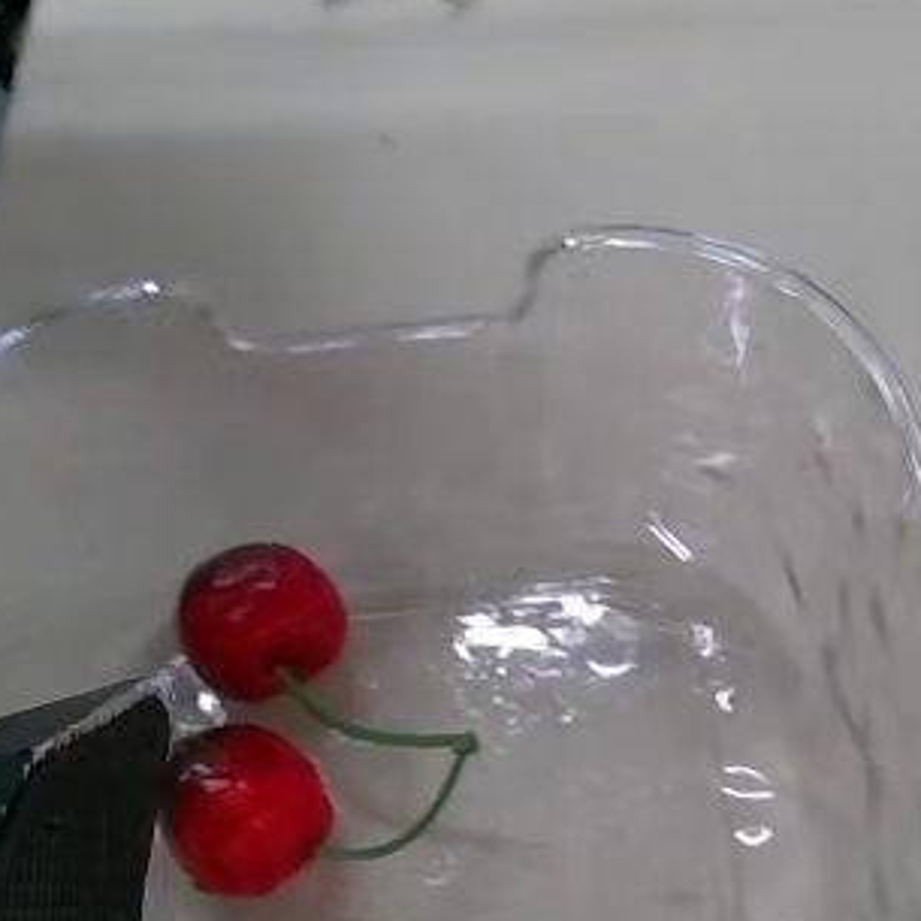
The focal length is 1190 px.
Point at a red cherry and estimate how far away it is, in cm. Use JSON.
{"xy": [261, 608], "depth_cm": 21.0}
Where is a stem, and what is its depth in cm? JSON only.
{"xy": [460, 753], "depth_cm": 22.2}
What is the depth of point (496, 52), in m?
0.304
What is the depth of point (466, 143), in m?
0.290
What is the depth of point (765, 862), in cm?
20.9
